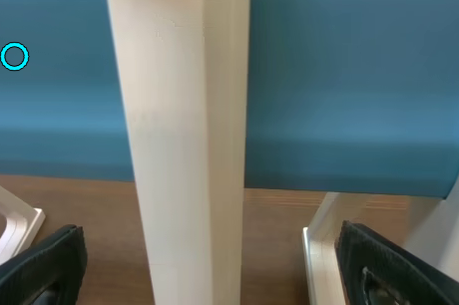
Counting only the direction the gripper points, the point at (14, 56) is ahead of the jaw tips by 0.02 m.
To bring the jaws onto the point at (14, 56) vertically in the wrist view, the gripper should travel 0.05 m up.
